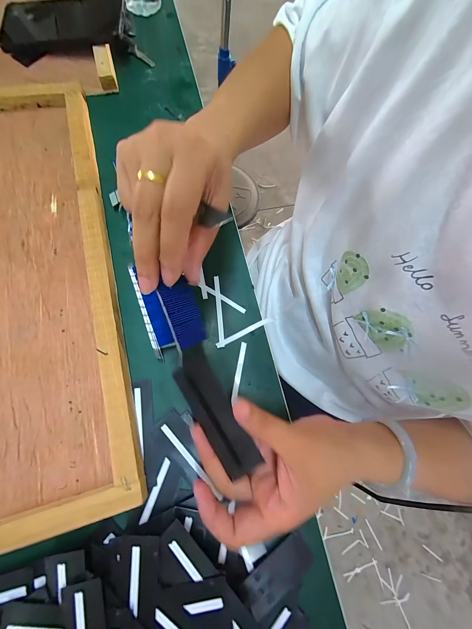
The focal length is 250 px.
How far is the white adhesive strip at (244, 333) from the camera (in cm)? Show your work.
Edge pixels: (216, 346), (268, 318)
True span ≈ 6.2 cm
Span in pixels = √((268 − 216)² + (346 − 318)²) = 59 px
Distance = focal length × true span / span in pixels = 250 × 6.2 / 59 = 26.3 cm
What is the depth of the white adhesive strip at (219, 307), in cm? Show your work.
Edge pixels: (217, 276), (220, 348)
True span ≈ 7.7 cm
Span in pixels = √((220 − 217)² + (348 − 276)²) = 72 px
Distance = focal length × true span / span in pixels = 250 × 7.7 / 72 = 26.7 cm
